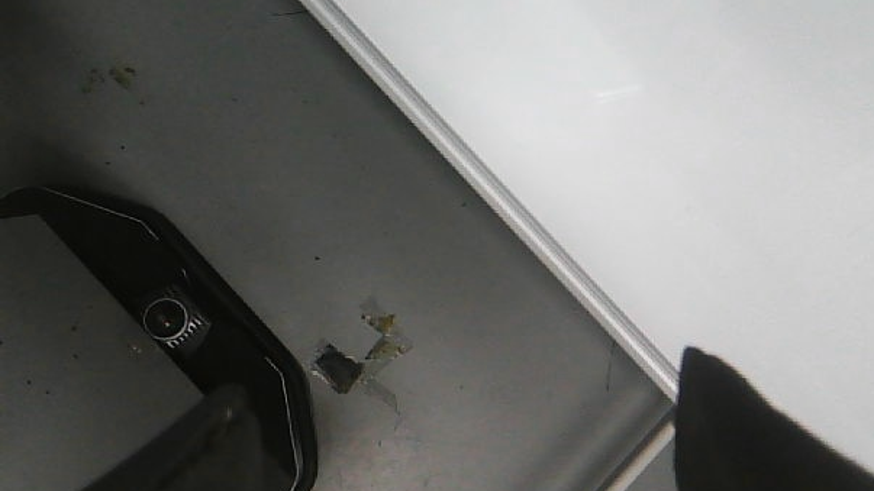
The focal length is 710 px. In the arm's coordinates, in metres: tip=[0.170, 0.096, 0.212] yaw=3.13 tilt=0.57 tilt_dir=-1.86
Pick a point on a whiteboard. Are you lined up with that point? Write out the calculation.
Whiteboard: pixel (681, 96)
Where the gripper would land: (359, 382)
Gap right in the picture ≈ 0.126 m
Gap up in the picture ≈ 0.129 m
Picture right, in the arm's axes = (cos(yaw), sin(yaw)) = (cos(3.13), sin(3.13)) = (-1.000, 0.012)
Picture up, in the arm's axes = (-sin(yaw), cos(yaw)) = (-0.012, -1.000)
Move = gap right · picture right + gap up · picture up = 0.126 · (-1.000, 0.012) + 0.129 · (-0.012, -1.000) = (-0.128, -0.127) m
Goal = tip + move = (0.170, 0.096) + (-0.128, -0.127) = (0.042, -0.031) m
Length of the move = √((-0.128)² + (-0.127)²) = 0.180 m
Lined up (within 0.02 m)? 0.180 ≥ 0.02, so no
